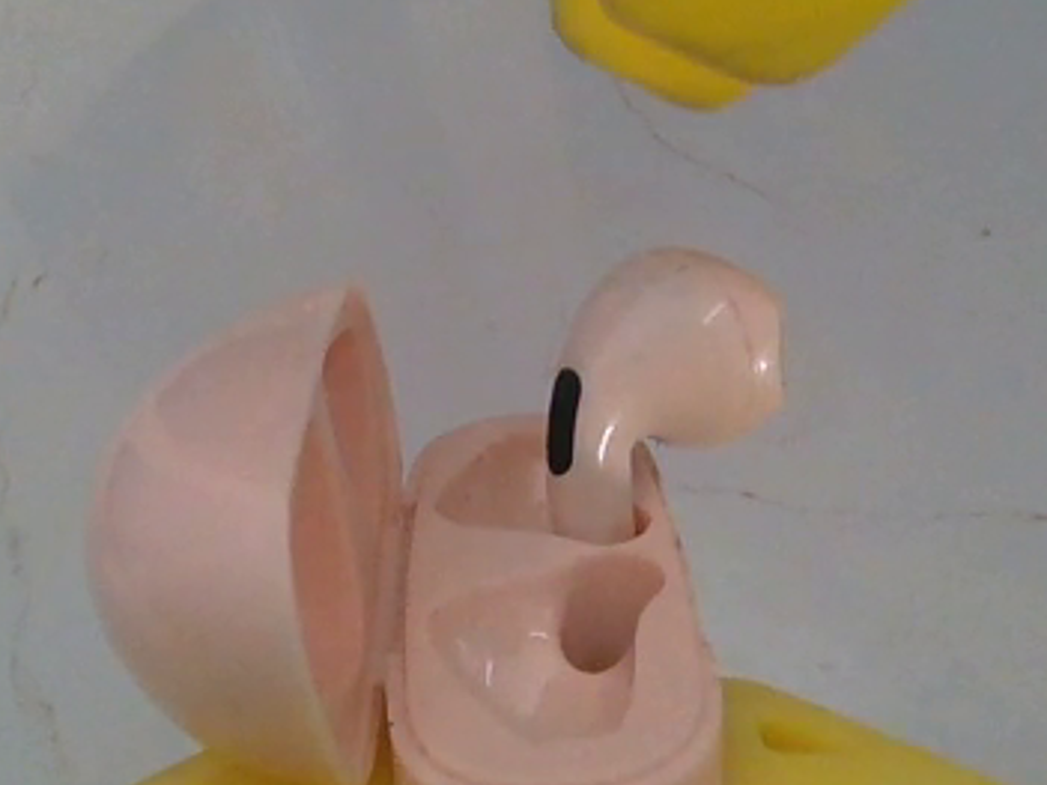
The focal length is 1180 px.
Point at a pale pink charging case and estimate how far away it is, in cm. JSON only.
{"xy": [272, 583], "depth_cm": 6.1}
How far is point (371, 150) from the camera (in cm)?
46.4
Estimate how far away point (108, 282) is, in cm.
43.1
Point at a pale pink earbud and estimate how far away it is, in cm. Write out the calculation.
Pixel: (672, 353)
Endpoints: (550, 464), (758, 285)
Size in pixels = √((758 - 550)² + (464 - 285)²) = 274 px
Real size ≈ 2.0 cm
Distance from the camera = focal length · real size / size in pixels = 1180 · 2.0 / 274 = 8.6 cm
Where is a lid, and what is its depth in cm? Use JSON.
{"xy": [246, 511], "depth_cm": 6.2}
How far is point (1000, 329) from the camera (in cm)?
33.6
